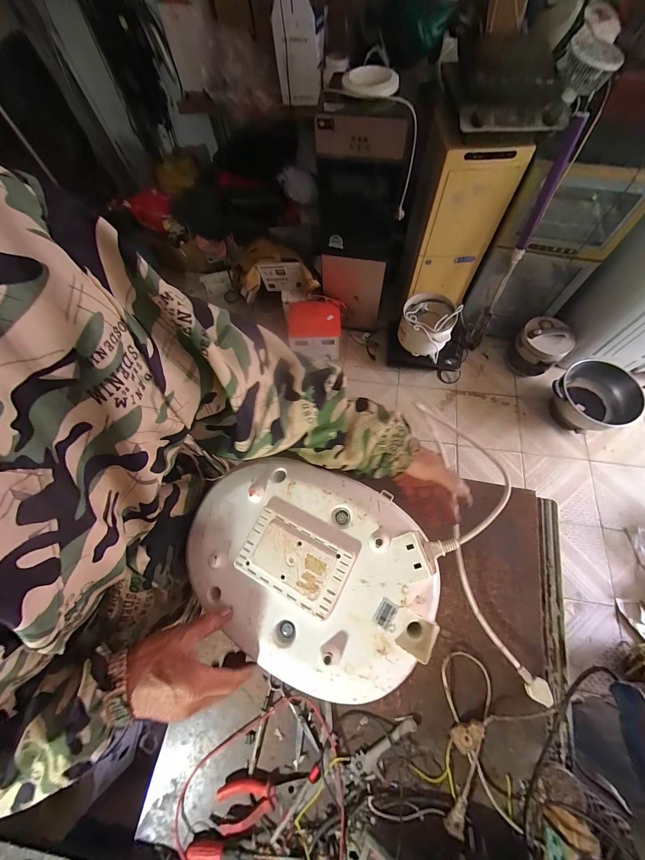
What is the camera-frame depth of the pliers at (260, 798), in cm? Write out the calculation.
Opposite edges: (221, 834), (306, 773)
Physical size across the view ≈ 15.4 cm
Apparent size = √((306 − 221)² + (834 − 773)²) = 105 px
Focal length ≈ 310 px
Distance from the camera = focal length × physical size ÷ apparent size = 310 × 15.4 ÷ 105 = 45.5 cm
